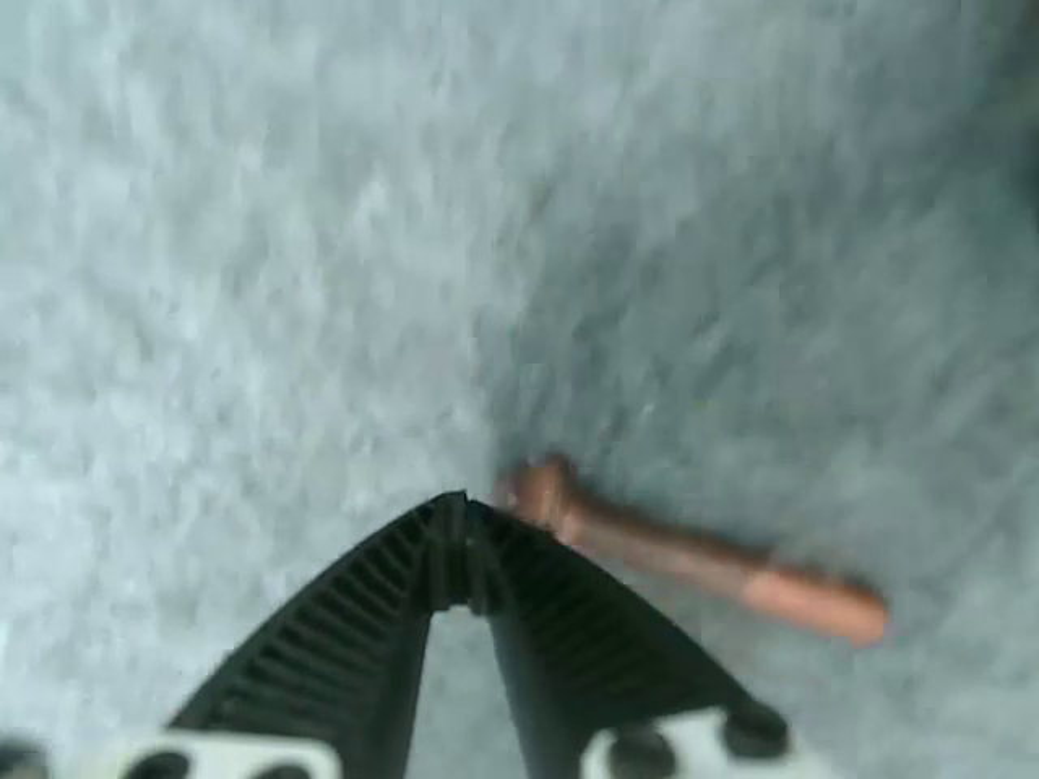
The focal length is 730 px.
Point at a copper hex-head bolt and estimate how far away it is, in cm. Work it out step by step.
Position in the image: (546, 495)
Edges: (506, 474), (880, 637)
Apparent span = √((880 − 506)² + (637 − 474)²) = 408 px
Actual span ≈ 7.3 cm
Distance from the camera = focal length × actual span / apparent span = 730 × 7.3 / 408 = 13.1 cm
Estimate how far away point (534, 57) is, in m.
0.093
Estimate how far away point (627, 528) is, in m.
0.128
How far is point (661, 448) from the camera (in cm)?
12.3
